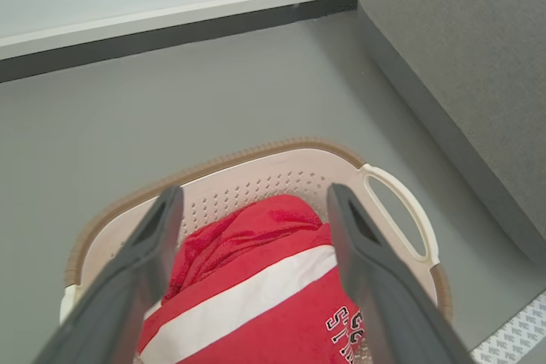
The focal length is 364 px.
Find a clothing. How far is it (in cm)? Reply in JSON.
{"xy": [250, 303], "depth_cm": 32.4}
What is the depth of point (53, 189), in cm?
45.0
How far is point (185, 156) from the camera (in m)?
0.50
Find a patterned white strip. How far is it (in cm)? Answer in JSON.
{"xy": [523, 329], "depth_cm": 42.7}
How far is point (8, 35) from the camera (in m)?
0.47
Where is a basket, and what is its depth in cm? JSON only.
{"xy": [264, 175], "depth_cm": 38.0}
